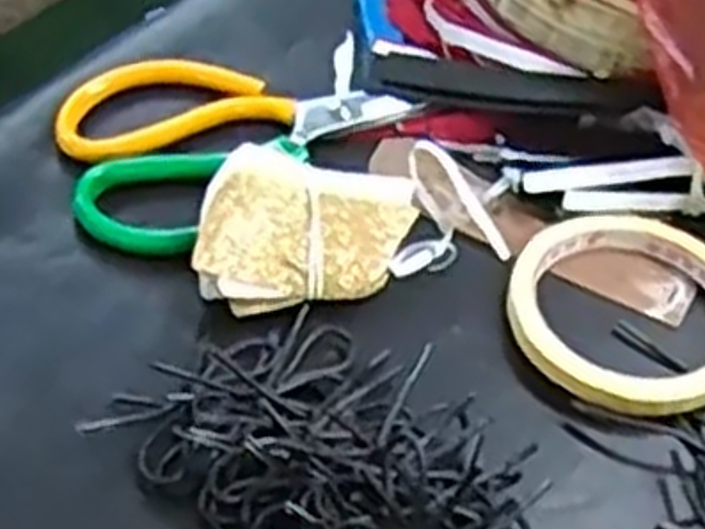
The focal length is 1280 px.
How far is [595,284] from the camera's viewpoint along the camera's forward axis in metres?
0.520

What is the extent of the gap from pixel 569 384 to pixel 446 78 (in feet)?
0.521

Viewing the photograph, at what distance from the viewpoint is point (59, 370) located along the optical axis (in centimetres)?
47.6

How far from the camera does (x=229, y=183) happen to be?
505 millimetres

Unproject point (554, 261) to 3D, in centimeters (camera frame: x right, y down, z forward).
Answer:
(8.2, -0.1, 51.9)

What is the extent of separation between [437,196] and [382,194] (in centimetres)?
3.7

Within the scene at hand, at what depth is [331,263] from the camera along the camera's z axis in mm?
501

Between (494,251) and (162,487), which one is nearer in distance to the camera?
(162,487)

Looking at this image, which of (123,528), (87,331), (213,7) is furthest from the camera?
(213,7)

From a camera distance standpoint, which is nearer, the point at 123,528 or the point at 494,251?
the point at 123,528

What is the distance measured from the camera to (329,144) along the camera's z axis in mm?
563

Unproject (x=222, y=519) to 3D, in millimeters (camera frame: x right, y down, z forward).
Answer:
(-44, 87, 437)

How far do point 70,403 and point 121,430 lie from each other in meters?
0.024

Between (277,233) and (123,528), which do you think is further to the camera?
(277,233)

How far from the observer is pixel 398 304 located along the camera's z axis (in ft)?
1.667

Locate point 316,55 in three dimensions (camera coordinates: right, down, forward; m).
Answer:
(-0.017, -0.100, 0.613)

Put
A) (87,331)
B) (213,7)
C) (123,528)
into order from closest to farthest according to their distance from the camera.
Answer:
(123,528) < (87,331) < (213,7)

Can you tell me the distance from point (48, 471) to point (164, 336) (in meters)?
0.069

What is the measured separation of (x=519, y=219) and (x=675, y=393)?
0.105 meters

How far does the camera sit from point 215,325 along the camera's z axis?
0.497 meters

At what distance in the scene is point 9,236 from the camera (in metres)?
0.519

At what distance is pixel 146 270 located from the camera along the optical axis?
525 mm

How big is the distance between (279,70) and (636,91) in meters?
0.164
